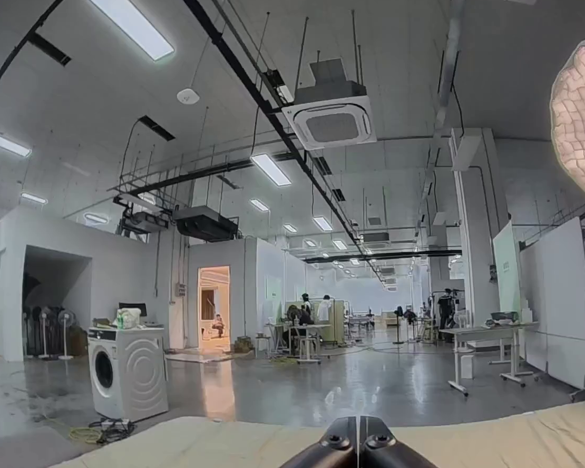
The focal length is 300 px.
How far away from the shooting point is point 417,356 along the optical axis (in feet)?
17.098

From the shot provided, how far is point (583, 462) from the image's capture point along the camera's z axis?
0.358 metres

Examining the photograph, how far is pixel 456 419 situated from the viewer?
1.929 metres

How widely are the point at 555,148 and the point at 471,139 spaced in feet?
11.685

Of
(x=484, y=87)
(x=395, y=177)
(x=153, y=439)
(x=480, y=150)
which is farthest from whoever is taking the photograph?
(x=395, y=177)

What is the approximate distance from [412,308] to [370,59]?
18.646 ft

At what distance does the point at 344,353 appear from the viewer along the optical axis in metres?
6.407

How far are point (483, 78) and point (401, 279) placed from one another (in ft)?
16.783

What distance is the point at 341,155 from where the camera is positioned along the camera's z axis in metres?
7.698

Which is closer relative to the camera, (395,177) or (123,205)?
(123,205)

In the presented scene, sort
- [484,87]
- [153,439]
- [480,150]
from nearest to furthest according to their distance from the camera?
[153,439] → [484,87] → [480,150]

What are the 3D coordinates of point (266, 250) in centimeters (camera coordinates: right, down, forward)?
(-67.1, 40.6, 786.9)

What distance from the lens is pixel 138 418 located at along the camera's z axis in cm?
217.2

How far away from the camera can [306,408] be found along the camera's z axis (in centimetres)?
282.4

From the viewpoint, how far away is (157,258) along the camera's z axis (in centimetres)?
789.8

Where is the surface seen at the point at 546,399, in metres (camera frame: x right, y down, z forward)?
(2.337, 1.489, 1.783)

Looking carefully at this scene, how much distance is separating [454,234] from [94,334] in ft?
26.043

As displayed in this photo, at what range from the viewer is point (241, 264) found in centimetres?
771.0

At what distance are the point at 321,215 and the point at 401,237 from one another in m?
2.272

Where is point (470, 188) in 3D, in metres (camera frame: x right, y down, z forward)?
(3.876, -1.150, 5.860)

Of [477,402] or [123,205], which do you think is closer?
[477,402]

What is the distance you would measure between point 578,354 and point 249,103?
671.6 centimetres

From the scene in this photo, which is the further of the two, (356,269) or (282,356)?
(356,269)
